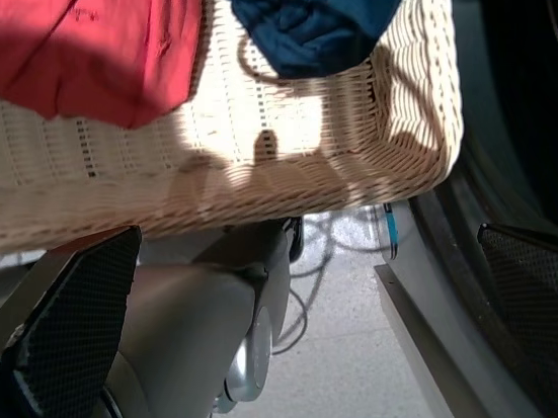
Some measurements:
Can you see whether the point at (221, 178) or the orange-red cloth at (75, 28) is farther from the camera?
the point at (221, 178)
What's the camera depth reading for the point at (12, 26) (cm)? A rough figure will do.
21cm
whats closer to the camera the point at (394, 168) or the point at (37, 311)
the point at (37, 311)
